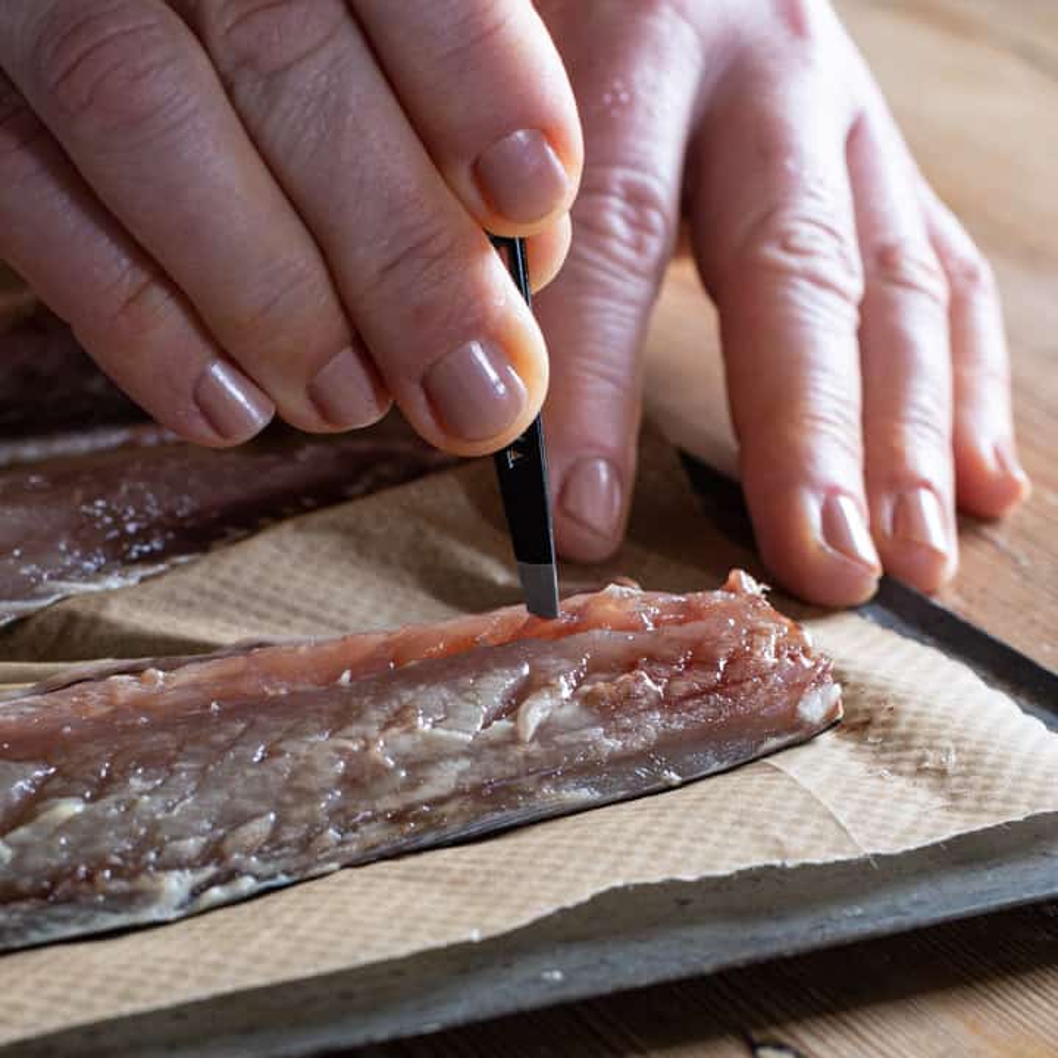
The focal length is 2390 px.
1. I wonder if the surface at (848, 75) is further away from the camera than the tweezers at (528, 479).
yep
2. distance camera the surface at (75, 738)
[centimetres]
approximately 29.2 centimetres
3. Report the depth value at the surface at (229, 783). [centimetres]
approximately 29.0 centimetres
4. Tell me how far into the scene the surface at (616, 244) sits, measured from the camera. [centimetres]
approximately 38.7 centimetres
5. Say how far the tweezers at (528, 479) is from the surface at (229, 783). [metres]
approximately 0.058 metres
